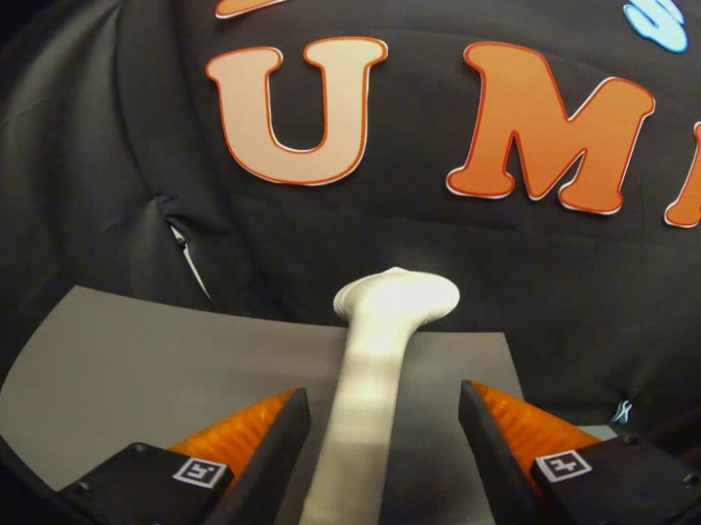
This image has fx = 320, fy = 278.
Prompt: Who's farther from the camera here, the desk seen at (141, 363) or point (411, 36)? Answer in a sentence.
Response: Looking at the desk seen at (141, 363) and point (411, 36), the one further back is point (411, 36).

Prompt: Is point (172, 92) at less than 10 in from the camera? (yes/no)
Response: no

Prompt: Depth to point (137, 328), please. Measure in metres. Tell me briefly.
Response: Point (137, 328) has a depth from the camera of 0.291 m.

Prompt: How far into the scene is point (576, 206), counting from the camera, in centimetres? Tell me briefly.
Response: From the lens, point (576, 206) is about 48.4 cm away.

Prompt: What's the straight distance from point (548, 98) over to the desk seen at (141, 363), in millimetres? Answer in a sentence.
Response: Point (548, 98) and the desk seen at (141, 363) sit about 697 mm from each other.

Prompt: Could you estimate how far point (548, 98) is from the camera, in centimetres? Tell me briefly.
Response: The z-distance from the camera to point (548, 98) is 39.1 cm.

